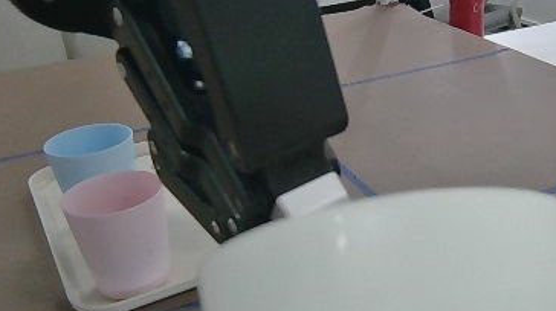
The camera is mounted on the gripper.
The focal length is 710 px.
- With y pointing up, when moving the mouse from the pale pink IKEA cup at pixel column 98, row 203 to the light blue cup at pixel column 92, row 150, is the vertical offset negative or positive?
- Positive
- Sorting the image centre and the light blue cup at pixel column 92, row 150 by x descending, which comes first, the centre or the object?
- The centre
